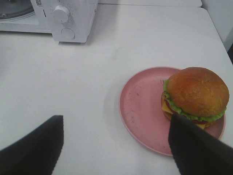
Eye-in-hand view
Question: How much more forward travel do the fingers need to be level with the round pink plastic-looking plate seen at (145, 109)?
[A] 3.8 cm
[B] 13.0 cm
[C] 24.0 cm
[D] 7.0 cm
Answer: [C] 24.0 cm

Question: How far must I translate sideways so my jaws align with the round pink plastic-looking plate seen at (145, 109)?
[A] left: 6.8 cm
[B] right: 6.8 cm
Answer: [B] right: 6.8 cm

